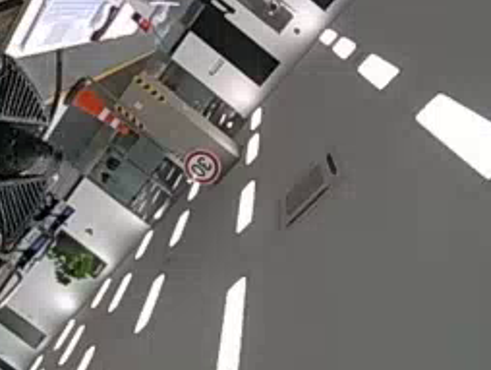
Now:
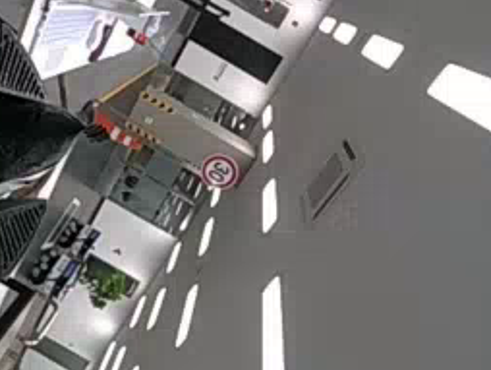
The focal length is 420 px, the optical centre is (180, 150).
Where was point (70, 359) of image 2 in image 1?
[27, 330]
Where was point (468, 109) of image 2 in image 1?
[452, 141]
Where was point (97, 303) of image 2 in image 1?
[62, 279]
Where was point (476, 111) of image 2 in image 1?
[459, 144]
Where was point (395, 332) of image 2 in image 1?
[350, 345]
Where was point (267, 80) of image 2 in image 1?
[262, 82]
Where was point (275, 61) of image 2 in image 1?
[272, 64]
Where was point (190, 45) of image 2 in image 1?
[190, 36]
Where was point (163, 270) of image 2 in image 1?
[132, 255]
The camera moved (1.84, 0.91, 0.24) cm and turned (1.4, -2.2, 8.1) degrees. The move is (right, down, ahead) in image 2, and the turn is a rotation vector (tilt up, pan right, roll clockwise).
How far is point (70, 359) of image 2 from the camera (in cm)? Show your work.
Same point in image 1: (27, 330)
Lens distortion: small
Without the rotation = (27, 330) rotated by (-1.4, 2.2, -8.1) degrees = (71, 359)
Shift in x = 71 - 70 = 1 px, too small to triangulate
Depth ≈ 924.2 cm
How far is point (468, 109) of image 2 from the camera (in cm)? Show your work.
Same point in image 1: (452, 141)
Lens distortion: small
Without the rotation = (452, 141) rotated by (-1.4, 2.2, -8.1) degrees = (472, 111)
Shift in x = 472 - 468 = 4 px, too small to triangulate
Depth ≈ 276.3 cm
